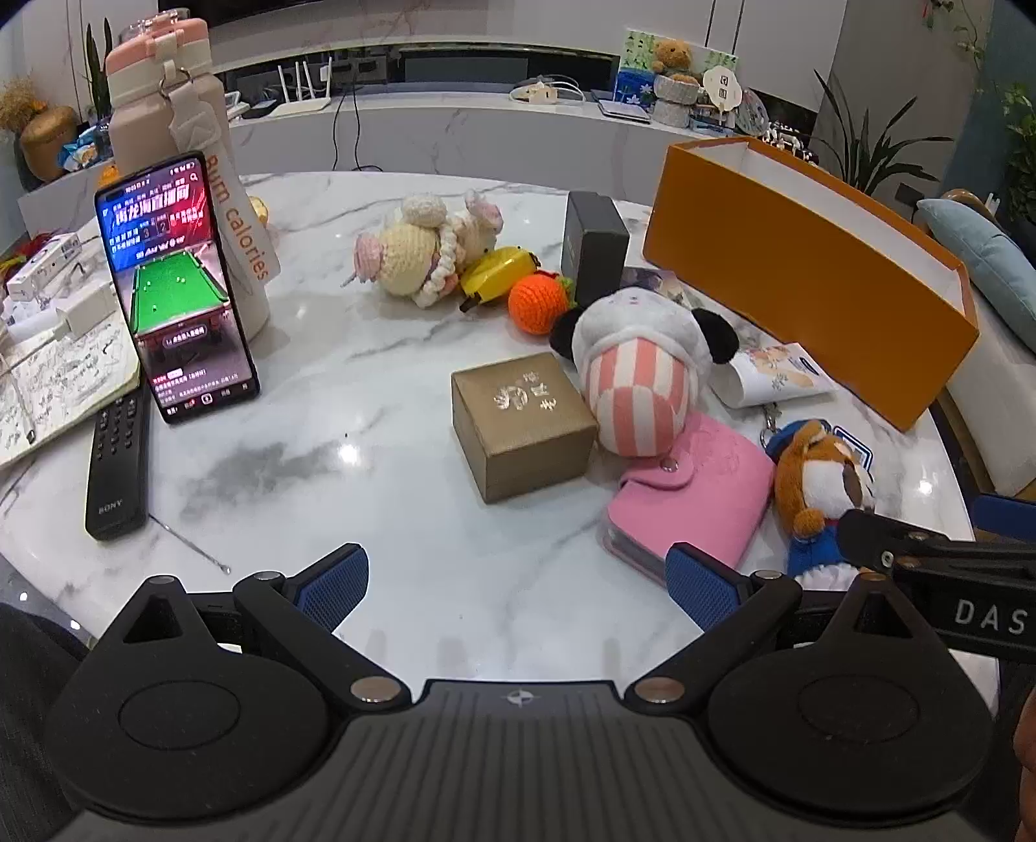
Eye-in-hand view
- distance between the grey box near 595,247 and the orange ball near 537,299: 5.6 cm
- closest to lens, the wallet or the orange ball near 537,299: The wallet
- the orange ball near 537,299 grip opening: 3.7 cm
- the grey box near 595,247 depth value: 31.4 cm
